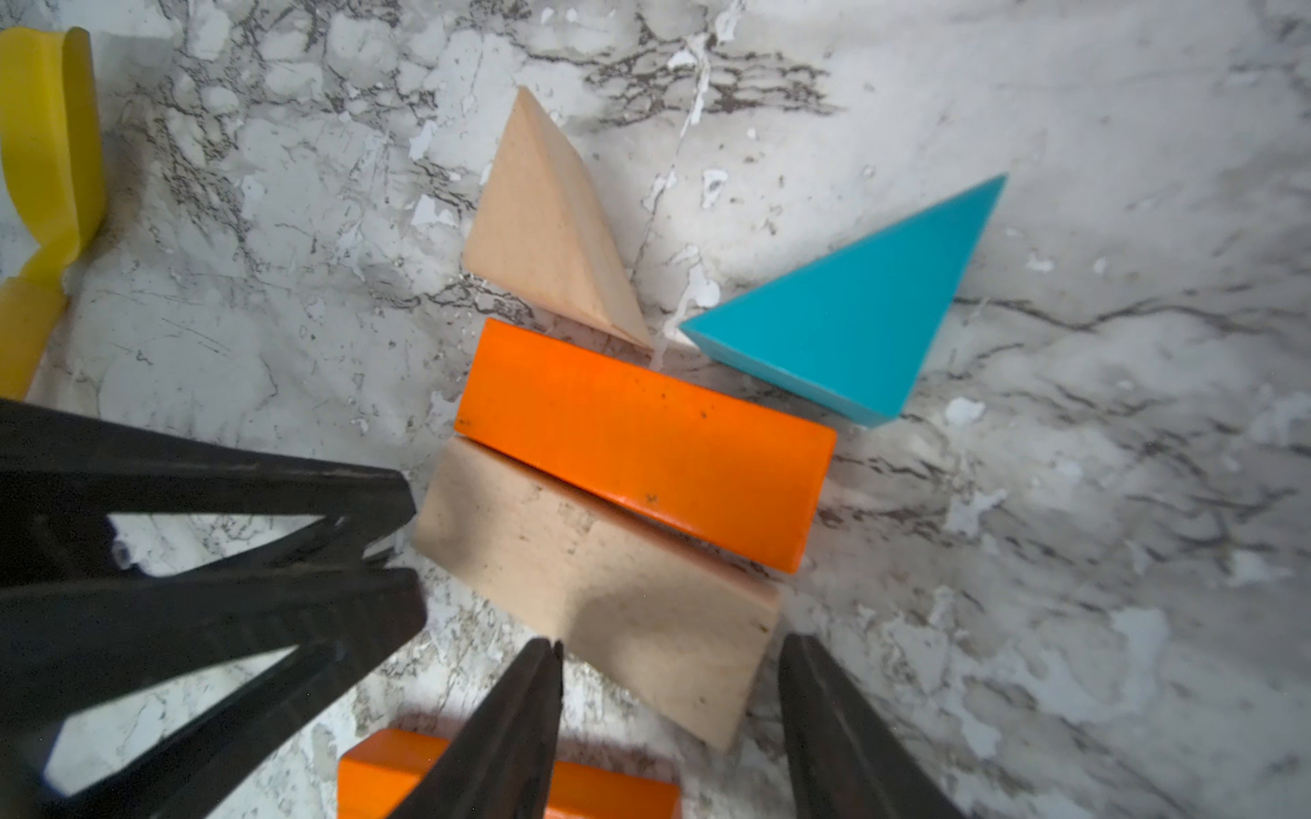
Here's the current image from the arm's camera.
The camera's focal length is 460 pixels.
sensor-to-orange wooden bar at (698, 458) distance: 93 mm
